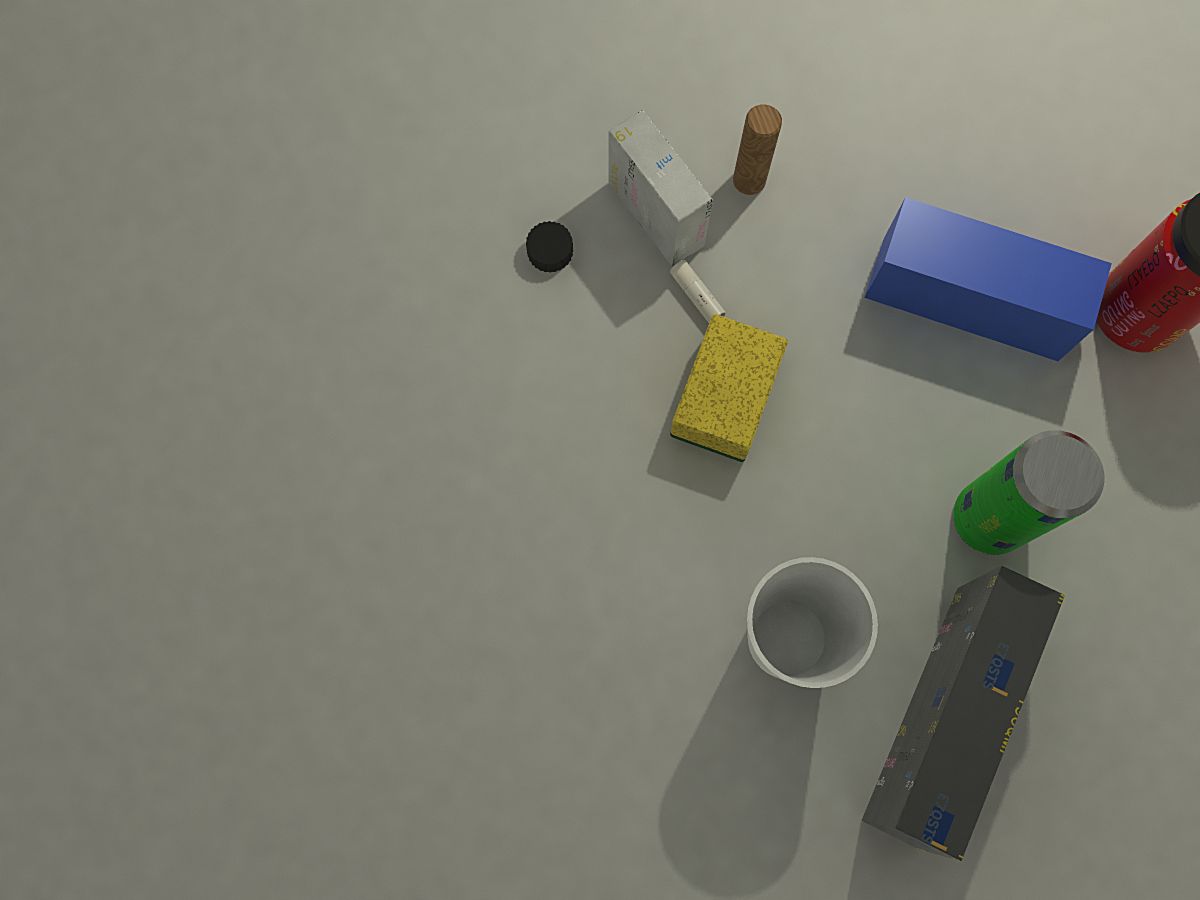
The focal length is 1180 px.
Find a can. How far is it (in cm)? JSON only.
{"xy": [1029, 493], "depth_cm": 68.7}
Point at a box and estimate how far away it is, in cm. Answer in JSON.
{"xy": [963, 712], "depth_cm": 69.2}
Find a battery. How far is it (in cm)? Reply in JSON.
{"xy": [696, 290], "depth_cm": 84.9}
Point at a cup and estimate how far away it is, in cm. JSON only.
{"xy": [811, 623], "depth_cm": 79.7}
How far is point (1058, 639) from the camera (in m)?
0.80
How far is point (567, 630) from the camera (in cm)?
80.1
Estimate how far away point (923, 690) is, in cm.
76.5
